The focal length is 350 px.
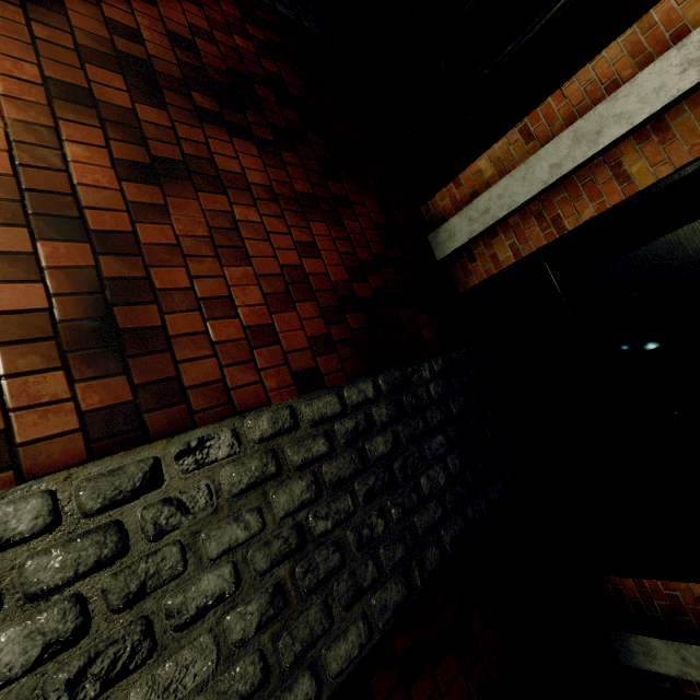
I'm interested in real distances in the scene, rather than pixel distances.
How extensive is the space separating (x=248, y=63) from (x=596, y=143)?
2.80 metres

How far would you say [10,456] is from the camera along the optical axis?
1.21 meters

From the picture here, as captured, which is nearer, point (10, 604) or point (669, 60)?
point (10, 604)

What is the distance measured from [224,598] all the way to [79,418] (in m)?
0.92

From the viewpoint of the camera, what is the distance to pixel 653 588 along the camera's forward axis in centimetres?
294

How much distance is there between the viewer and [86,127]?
5.95ft

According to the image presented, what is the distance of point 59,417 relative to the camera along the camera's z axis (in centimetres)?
132

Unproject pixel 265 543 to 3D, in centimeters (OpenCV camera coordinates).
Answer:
(-38, 87, 159)

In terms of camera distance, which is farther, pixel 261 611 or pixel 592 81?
pixel 592 81

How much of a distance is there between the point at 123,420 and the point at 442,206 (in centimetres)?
347

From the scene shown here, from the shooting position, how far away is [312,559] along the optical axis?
169 centimetres

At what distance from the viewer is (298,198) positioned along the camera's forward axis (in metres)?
2.65

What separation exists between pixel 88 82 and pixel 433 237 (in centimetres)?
291

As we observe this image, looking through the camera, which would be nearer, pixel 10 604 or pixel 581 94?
pixel 10 604

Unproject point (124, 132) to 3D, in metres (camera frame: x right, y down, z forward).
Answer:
(-1.25, -1.20, 1.94)

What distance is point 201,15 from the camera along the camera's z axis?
2740 millimetres

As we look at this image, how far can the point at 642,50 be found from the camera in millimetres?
2465

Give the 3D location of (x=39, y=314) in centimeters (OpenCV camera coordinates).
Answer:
(-125, -14, 141)

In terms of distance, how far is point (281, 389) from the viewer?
6.40 feet

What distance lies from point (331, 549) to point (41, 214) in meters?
2.06

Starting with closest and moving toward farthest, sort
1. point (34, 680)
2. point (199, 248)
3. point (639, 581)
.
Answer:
point (34, 680)
point (199, 248)
point (639, 581)

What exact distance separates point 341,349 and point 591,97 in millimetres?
2754

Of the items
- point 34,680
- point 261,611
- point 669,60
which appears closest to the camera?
point 34,680
